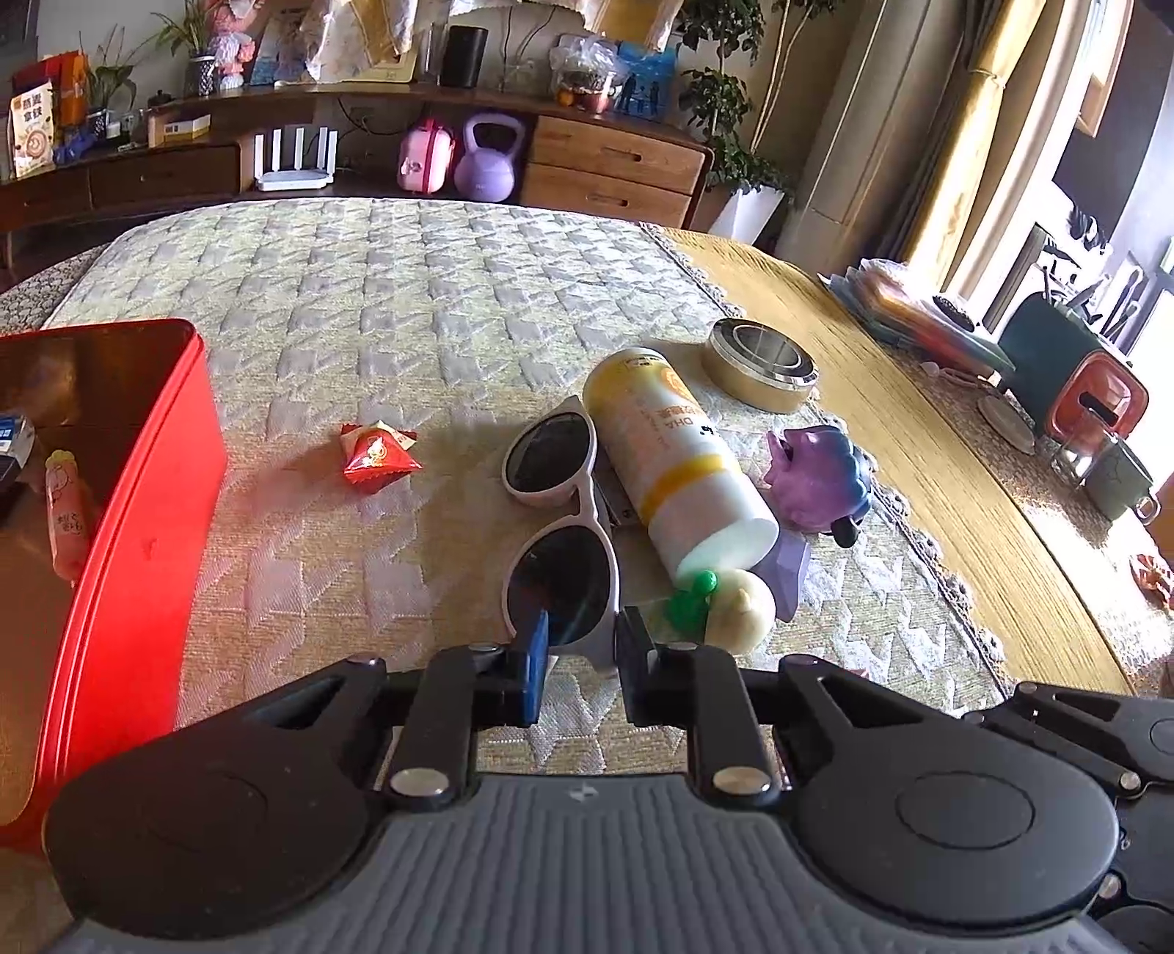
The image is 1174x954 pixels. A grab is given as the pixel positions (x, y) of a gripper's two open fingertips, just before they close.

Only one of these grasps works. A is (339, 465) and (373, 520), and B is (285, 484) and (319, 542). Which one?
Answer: A

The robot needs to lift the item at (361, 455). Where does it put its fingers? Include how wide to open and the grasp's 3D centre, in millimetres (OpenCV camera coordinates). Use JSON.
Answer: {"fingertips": [[322, 501], [420, 457]], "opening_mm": 45, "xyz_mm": [-81, -4, 203]}

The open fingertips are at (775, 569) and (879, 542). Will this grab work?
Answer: No

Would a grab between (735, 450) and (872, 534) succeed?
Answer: Yes

